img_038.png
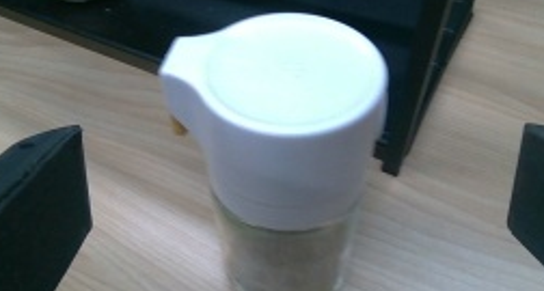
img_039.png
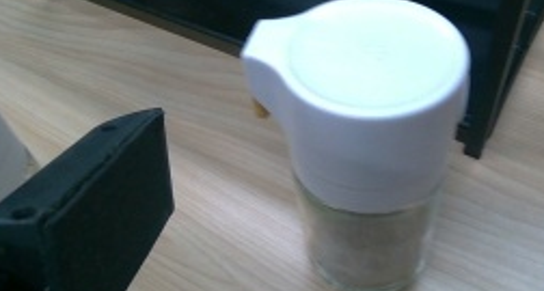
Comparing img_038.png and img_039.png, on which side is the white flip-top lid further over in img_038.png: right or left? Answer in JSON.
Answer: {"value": "left"}
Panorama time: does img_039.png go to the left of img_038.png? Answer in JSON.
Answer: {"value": "yes"}
